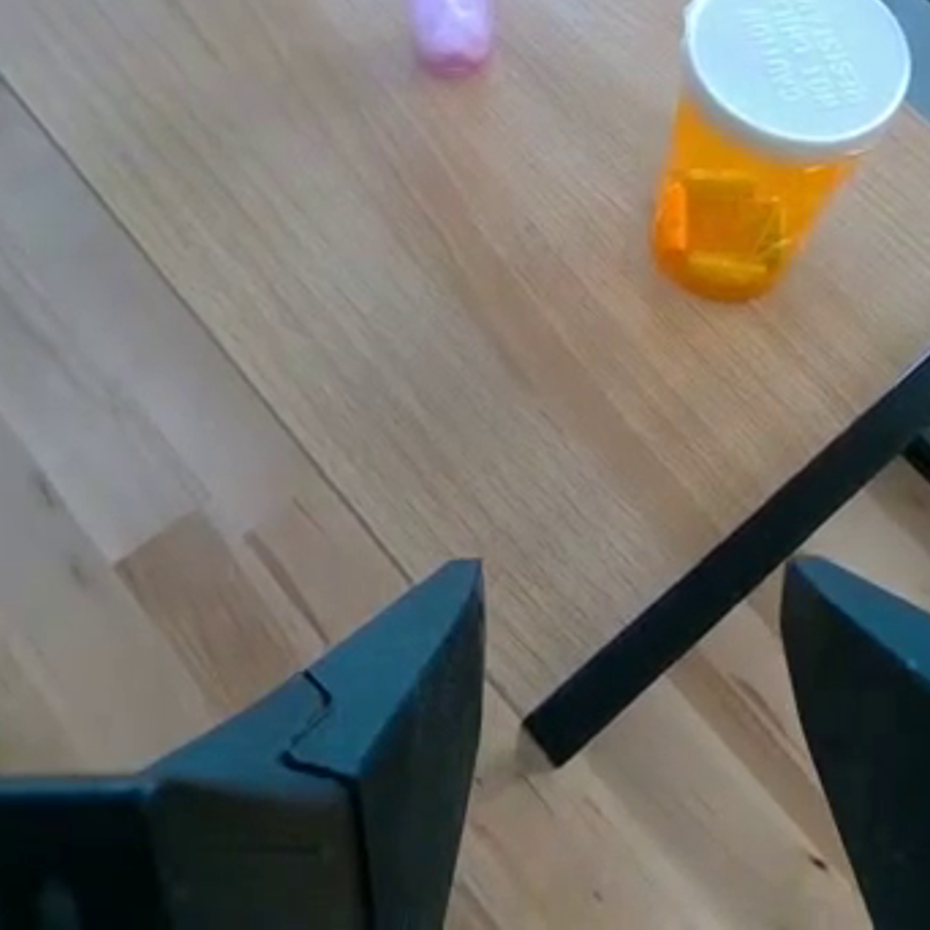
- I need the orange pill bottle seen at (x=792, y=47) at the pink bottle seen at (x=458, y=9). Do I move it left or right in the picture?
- Left.
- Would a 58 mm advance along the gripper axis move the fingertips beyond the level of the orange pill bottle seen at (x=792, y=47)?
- Nope.
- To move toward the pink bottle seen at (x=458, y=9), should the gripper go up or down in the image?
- Up.
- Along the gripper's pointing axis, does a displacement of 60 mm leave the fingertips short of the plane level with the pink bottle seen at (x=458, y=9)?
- Yep.
